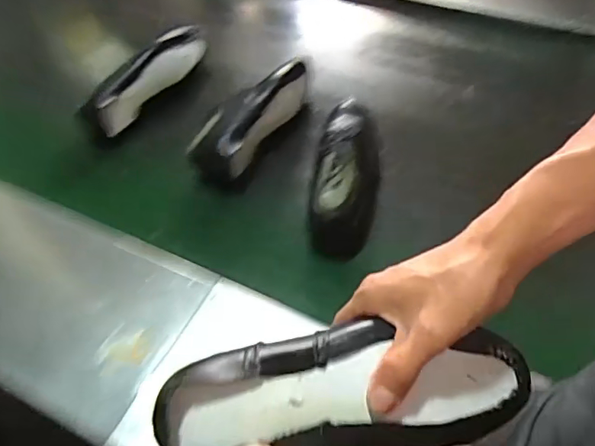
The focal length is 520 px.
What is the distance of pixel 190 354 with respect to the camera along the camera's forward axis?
610mm

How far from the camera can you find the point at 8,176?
2.753 feet

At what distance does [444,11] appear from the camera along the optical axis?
108.3 cm

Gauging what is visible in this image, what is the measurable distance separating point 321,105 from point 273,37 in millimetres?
252

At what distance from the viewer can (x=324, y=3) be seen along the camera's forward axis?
3.612ft

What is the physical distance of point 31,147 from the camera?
169.4 centimetres

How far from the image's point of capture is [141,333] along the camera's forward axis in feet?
2.07

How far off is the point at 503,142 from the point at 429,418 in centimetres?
61.6

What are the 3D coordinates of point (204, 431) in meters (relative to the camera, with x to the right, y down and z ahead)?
(-0.059, 0.132, 0.328)

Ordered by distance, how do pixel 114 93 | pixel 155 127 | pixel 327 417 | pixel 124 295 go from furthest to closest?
pixel 155 127, pixel 114 93, pixel 124 295, pixel 327 417

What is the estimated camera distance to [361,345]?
360mm

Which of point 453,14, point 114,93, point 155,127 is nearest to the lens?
point 114,93

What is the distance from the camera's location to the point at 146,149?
95.0 cm

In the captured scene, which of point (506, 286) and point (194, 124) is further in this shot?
point (194, 124)

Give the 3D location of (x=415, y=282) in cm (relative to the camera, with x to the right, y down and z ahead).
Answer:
(8.0, 4.1, 35.0)

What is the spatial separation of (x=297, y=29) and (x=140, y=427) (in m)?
0.85

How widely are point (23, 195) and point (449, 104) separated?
2.370 ft

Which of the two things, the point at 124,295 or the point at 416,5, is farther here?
the point at 416,5

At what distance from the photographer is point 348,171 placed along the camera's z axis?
69.5 centimetres

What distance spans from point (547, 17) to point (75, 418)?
3.495 feet

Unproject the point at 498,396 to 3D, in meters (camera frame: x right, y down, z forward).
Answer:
(0.148, 0.127, 0.380)

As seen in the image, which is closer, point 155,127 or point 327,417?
point 327,417

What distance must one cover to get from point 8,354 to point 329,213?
0.44m
